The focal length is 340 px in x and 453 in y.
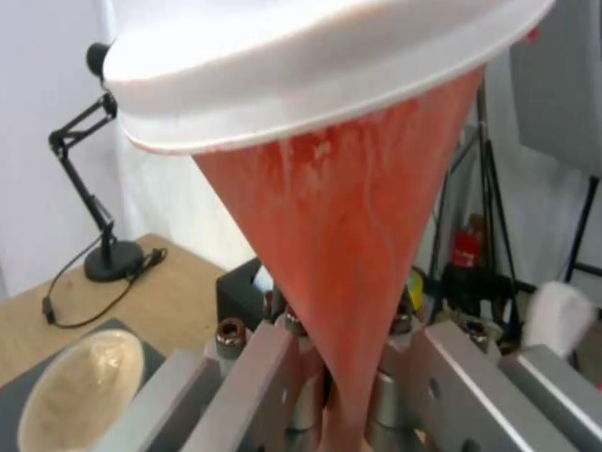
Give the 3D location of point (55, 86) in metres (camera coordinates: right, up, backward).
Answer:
(-0.736, 0.313, -1.009)

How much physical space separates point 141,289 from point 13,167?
0.56 m

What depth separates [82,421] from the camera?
52.0cm

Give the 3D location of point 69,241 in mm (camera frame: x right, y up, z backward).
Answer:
(-794, -41, -1155)

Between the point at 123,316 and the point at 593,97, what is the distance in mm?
1666

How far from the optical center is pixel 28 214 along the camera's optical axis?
1.07m

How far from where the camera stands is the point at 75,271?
2.896 ft

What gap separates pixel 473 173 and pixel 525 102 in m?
1.02

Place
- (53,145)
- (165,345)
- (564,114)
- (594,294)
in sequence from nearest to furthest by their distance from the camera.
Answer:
(165,345) < (53,145) < (564,114) < (594,294)

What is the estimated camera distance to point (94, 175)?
1112 millimetres

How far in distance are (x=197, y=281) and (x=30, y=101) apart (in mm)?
652

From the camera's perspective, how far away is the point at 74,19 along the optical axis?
0.99 meters

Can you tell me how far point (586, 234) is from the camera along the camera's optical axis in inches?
91.68

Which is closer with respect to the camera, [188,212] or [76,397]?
[76,397]

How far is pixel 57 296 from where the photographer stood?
80.1cm

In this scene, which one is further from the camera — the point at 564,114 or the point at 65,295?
the point at 564,114

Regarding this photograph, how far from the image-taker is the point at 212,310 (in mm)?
790

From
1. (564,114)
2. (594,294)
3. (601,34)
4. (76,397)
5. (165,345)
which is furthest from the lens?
(594,294)

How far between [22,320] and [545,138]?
6.635 ft

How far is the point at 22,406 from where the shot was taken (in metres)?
0.56

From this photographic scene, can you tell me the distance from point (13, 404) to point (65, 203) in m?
0.69

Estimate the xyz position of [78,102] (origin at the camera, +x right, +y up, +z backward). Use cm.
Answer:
(-69.8, 29.1, -105.9)
